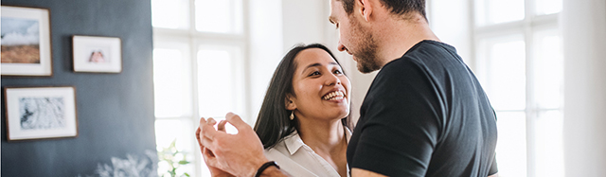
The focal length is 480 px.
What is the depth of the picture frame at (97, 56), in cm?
341.0
